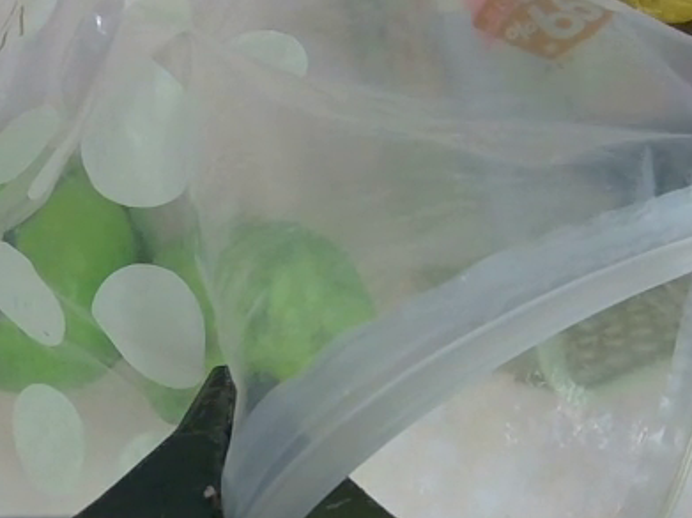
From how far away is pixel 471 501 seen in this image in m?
0.358

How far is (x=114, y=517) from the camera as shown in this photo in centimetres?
7.7

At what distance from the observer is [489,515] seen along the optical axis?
0.362m

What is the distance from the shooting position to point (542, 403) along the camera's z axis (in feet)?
1.235

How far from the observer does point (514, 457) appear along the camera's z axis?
36.9 centimetres

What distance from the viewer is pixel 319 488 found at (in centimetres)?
8.8
